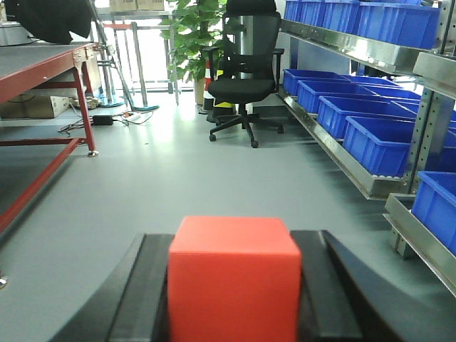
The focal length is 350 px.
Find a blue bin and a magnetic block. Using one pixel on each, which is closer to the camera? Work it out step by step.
Blue bin: at (335, 110), depth ≈ 189.7 cm
Magnetic block: at (235, 266), depth ≈ 8.4 cm
Comparison: 8.4 < 189.7
Closer: magnetic block
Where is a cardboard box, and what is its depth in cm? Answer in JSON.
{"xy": [29, 108], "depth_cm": 340.1}
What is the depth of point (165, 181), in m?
2.239
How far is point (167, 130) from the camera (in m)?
3.085
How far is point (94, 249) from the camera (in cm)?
166.1
